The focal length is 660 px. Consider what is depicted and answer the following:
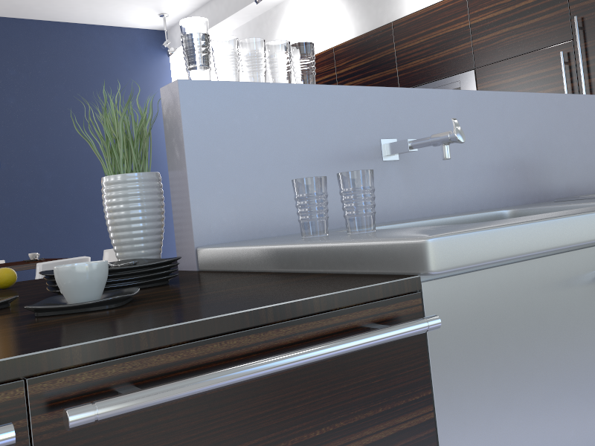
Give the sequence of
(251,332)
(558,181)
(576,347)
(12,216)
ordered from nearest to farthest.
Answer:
(251,332) → (576,347) → (558,181) → (12,216)

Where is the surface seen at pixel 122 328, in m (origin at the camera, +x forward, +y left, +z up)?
(0.74, 0.20, -0.12)

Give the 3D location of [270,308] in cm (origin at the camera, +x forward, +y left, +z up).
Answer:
(80, 3, -10)

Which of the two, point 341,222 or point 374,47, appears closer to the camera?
point 341,222

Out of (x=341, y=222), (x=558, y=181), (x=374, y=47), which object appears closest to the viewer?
(x=341, y=222)

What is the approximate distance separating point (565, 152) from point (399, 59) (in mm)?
3302

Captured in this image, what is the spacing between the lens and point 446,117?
2047 millimetres

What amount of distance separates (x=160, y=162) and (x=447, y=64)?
14.4 ft

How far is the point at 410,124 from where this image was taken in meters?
1.95

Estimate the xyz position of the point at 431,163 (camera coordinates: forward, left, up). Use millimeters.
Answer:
(1994, -405, 182)

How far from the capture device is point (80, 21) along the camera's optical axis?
7.77m

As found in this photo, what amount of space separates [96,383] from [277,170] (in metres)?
1.04

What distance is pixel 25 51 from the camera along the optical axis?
24.4 feet

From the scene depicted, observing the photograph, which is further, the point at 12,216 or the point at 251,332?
the point at 12,216

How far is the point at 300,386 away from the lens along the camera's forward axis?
32.4 inches

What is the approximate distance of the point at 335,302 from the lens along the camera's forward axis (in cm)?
86

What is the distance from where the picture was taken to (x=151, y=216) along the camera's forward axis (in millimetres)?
1607

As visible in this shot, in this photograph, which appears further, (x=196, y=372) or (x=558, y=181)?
(x=558, y=181)

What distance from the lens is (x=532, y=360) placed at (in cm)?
109

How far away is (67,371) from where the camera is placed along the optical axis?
0.66 m

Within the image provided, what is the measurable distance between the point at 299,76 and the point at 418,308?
99 centimetres

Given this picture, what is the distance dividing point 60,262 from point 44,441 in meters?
4.45

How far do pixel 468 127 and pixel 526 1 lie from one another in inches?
113
